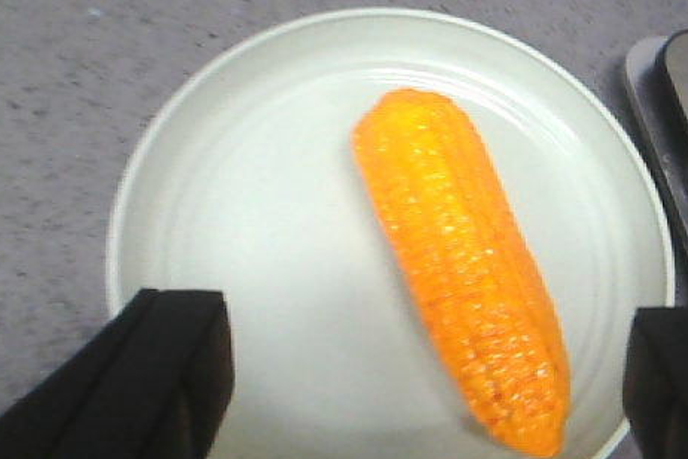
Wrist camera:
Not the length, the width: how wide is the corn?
2 inches
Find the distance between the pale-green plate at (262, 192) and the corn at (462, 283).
4 inches
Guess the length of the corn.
5 inches
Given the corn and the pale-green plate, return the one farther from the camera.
the pale-green plate
